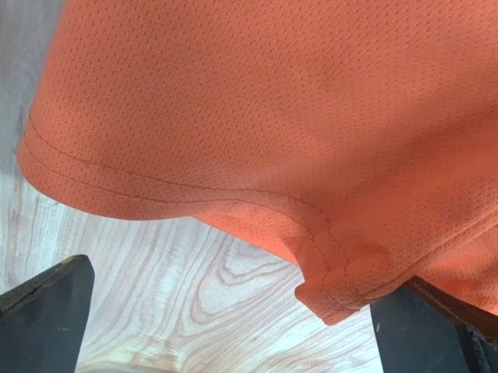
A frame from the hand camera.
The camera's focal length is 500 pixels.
What is the distance that the fingertips are from the orange cloth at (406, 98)?
[1] 7.1 centimetres
[2] 5.1 centimetres
[1] 7.1 centimetres
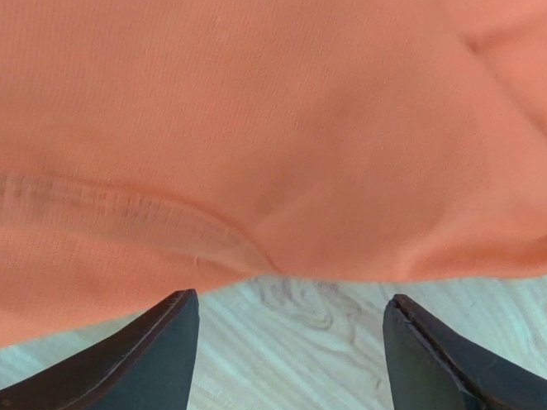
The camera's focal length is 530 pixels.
What is the distance that the fingertips are from the cloth at (93, 127)?
[1] 4.2 centimetres
[2] 7.9 centimetres
[2] 7.9 centimetres
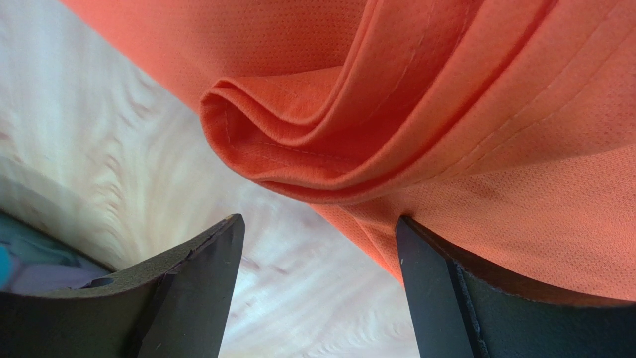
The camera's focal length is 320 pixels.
What is the distance that the fingertips are from the orange cloth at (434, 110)?
[1] 5.1 centimetres
[2] 11.6 centimetres
[3] 3.4 centimetres
[4] 7.7 centimetres
[4] 7.7 centimetres
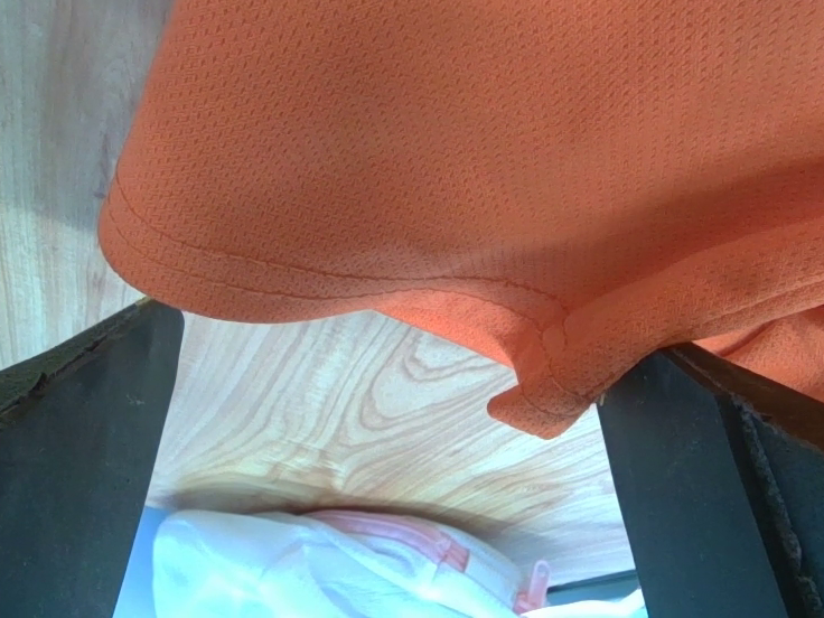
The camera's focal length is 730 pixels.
What is the distance that the fingertips are from the orange cloth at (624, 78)?
[1] 7.1 centimetres
[2] 4.4 centimetres
[1] 7.1 centimetres
